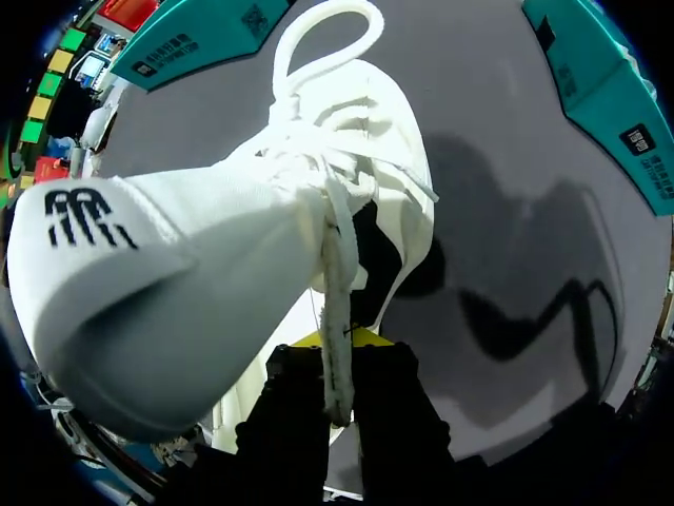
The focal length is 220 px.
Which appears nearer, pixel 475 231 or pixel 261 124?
pixel 475 231

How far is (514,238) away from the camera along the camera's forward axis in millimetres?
150

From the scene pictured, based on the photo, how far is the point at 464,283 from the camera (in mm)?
161

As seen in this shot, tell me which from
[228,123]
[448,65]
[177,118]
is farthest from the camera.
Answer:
[177,118]

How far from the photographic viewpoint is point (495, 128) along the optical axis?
5.92 inches

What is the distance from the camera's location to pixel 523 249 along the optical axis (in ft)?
0.485

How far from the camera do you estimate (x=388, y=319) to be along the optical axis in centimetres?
17.5

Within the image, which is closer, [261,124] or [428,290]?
[428,290]

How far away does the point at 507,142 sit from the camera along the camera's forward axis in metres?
0.148

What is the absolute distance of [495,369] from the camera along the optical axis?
0.497ft

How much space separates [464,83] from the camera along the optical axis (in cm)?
15.4

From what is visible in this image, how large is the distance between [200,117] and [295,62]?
147 millimetres

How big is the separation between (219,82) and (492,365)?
46.9 centimetres

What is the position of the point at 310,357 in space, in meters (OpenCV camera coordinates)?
(-0.012, 0.044, 0.077)

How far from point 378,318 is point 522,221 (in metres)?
0.154

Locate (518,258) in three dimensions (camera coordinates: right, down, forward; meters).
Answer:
(0.153, 0.014, 0.149)

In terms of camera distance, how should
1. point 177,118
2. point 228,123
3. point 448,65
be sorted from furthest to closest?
point 177,118
point 228,123
point 448,65

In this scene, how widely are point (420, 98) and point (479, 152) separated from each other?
7.2 centimetres

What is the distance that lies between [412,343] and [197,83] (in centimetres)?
45.0

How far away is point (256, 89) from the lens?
203 mm

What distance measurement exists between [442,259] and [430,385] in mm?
119

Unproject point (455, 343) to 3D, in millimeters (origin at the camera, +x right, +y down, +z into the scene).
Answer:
(98, 87, 162)

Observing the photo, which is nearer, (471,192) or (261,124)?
(471,192)
